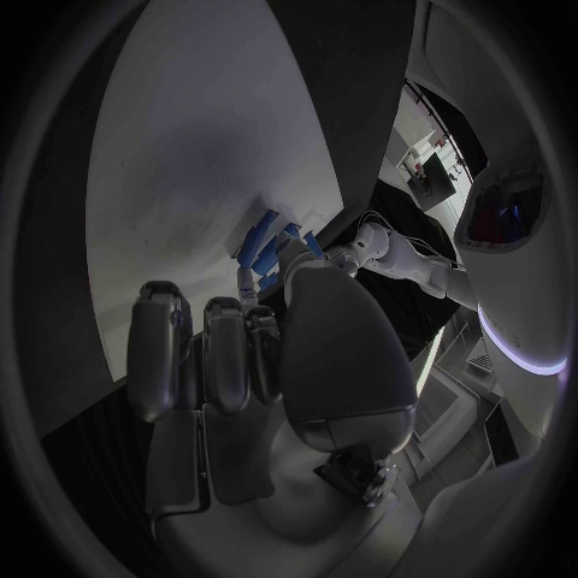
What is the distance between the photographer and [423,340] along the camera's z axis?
1.22m

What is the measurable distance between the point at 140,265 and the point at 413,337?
181.4cm

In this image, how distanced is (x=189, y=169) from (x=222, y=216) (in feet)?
0.17

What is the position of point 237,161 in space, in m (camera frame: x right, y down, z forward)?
(-0.031, -0.065, 0.090)

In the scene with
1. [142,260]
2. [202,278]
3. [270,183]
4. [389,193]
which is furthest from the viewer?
[389,193]

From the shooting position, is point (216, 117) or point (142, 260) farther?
point (142, 260)

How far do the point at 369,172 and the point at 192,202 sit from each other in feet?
1.18

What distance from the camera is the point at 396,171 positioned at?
1181 millimetres

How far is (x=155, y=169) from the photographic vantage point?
55 millimetres

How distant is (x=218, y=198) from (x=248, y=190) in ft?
0.09

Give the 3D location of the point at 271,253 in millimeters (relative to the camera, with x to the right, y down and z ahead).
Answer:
(-17, -34, 199)

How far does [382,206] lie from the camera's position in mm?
1219

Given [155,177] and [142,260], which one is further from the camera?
[142,260]

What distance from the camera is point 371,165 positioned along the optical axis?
268 millimetres

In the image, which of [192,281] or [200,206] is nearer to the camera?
[200,206]

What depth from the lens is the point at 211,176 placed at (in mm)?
85

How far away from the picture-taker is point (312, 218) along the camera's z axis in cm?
29.4

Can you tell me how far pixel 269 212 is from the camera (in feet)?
0.52

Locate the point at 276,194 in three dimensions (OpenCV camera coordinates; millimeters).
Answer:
(-9, -75, 152)

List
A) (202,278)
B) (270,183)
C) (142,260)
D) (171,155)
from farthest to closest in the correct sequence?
1. (202,278)
2. (270,183)
3. (142,260)
4. (171,155)

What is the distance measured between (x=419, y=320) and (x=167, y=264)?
1.80m

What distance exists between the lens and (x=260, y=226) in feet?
0.51
